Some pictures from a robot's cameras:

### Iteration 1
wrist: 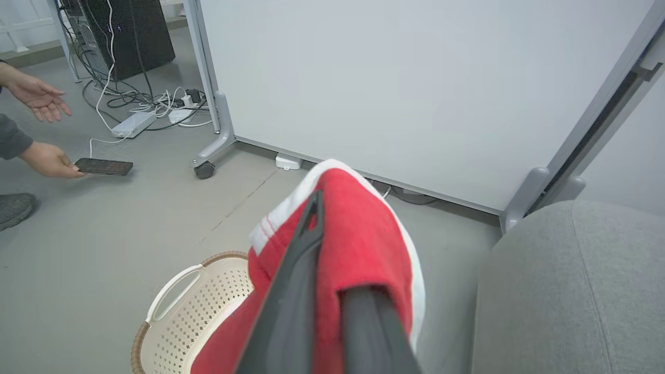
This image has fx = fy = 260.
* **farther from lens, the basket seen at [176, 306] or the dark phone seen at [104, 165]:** the dark phone
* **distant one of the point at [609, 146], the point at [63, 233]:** the point at [63, 233]
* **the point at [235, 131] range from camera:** 36 in

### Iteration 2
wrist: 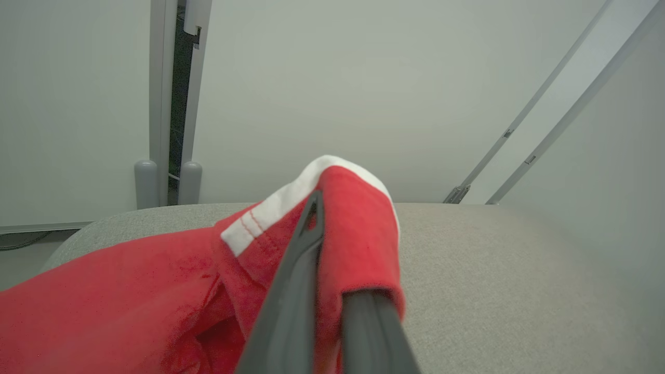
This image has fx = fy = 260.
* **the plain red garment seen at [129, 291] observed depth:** 7 in
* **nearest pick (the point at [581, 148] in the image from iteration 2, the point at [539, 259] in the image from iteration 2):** the point at [539, 259] in the image from iteration 2

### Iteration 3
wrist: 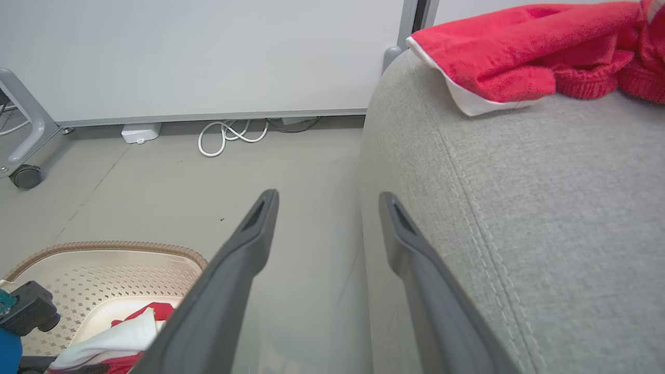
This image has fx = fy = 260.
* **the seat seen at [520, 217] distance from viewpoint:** 5 in
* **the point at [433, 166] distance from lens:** 7 in
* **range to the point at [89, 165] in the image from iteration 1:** 31 in
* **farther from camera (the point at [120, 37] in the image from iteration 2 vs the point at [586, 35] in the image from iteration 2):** the point at [586, 35] in the image from iteration 2

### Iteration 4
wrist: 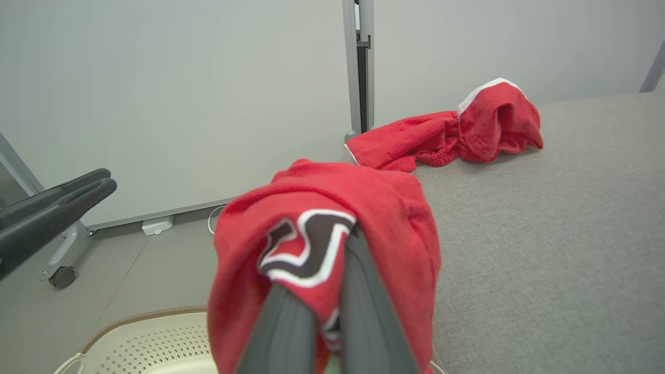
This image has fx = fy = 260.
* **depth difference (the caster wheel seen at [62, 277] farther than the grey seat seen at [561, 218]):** 18 in
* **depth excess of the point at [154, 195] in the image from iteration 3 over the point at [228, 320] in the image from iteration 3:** 21 in
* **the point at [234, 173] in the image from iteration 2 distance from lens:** 23 in
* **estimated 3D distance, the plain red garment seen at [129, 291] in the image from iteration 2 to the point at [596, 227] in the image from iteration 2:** 42 in
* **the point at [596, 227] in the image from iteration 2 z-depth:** 28 in
